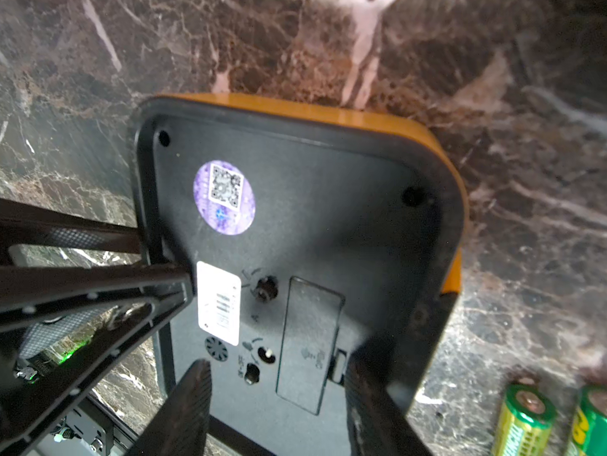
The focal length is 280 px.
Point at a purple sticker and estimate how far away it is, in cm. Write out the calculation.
Pixel: (221, 187)
Endpoints: (210, 161), (238, 233)
Apparent size = sqrt((238 - 210)^2 + (233 - 161)^2) = 77 px
True size ≈ 2.3 cm
Depth = focal length * true size / apparent size = 280 * 2.3 / 77 = 8.4 cm
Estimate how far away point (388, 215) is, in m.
0.071
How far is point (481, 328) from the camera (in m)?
0.107
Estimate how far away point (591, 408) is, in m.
0.093
